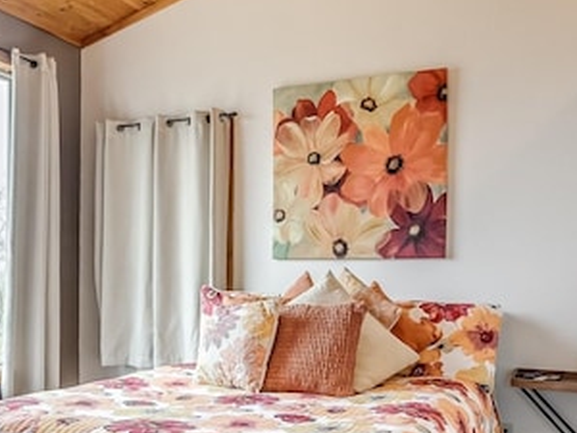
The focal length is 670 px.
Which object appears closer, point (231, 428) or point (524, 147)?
point (231, 428)

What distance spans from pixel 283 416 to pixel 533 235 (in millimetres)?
1782

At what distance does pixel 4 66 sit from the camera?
3.79 meters

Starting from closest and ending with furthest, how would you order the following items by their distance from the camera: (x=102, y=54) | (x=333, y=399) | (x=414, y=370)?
(x=333, y=399)
(x=414, y=370)
(x=102, y=54)

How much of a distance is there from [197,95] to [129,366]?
1.69 meters

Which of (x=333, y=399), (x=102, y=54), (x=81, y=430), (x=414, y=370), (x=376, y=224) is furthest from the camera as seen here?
(x=102, y=54)

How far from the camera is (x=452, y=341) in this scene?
9.70ft

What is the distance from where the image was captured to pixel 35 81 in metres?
3.90

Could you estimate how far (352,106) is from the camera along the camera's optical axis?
362 cm

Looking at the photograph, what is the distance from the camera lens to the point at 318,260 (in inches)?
143

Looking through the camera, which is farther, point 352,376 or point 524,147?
point 524,147

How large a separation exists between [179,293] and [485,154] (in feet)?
6.07

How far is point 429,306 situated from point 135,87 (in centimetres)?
233

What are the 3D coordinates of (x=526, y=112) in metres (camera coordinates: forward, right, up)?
(3.32, 1.15, 0.49)

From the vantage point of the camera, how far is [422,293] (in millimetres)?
3424

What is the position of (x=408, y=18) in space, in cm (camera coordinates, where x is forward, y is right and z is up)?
(359, 62, 100)

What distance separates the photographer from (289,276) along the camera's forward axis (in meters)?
3.71

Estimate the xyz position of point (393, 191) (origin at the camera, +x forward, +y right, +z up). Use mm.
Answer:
(3491, 540, 118)

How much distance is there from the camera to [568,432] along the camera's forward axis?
309 cm

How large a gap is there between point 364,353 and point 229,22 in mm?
2227

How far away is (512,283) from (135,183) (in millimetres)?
2257

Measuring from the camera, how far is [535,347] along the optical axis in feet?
10.5

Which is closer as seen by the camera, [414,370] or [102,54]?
[414,370]
